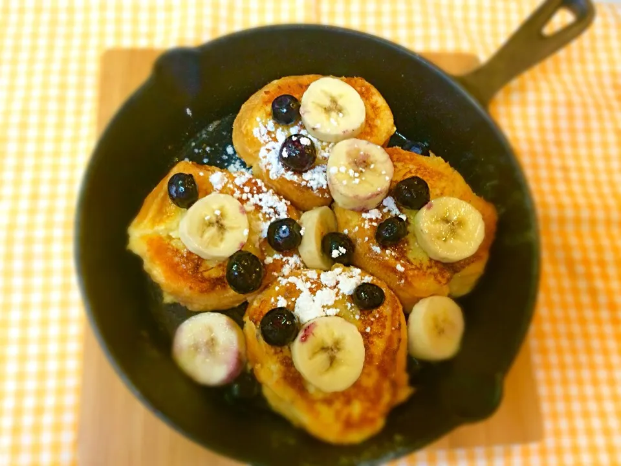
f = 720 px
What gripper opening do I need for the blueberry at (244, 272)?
Close to 15 millimetres.
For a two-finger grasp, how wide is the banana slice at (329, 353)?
Around 28 millimetres, I'd say.
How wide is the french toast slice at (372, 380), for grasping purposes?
Something like 64 millimetres.
